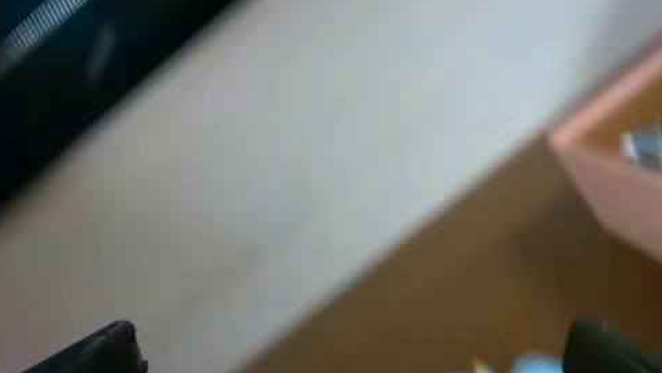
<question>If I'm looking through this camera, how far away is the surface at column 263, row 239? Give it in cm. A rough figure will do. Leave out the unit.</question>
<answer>64</answer>
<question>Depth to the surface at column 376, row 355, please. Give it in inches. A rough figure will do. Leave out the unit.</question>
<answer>18</answer>
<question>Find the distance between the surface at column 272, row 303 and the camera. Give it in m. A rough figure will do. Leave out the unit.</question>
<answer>0.67</answer>
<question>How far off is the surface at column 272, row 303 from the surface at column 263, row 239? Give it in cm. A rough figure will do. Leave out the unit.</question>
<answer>10</answer>
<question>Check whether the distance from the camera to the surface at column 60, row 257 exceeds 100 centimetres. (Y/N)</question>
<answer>N</answer>
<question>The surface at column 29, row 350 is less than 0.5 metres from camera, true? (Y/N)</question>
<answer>N</answer>
